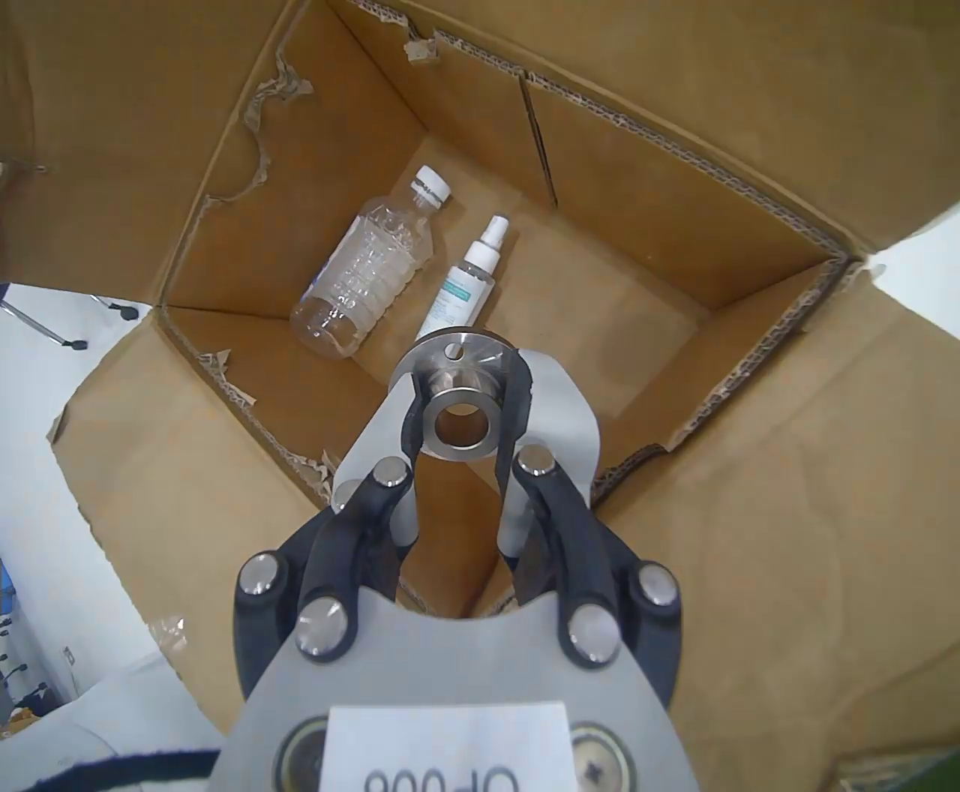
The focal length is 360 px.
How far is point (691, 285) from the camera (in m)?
0.244
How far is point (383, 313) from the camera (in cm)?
34.1
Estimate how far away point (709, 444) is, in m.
0.131
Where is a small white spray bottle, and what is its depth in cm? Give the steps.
Position in the image: (468, 284)
Edges: (448, 271), (490, 292)
Apparent span = sqrt((490 - 448)**2 + (292 - 271)**2) = 47 px
Real span ~ 3.8 cm
Distance = focal length * real span / apparent span = 360 * 3.8 / 47 = 29.1 cm
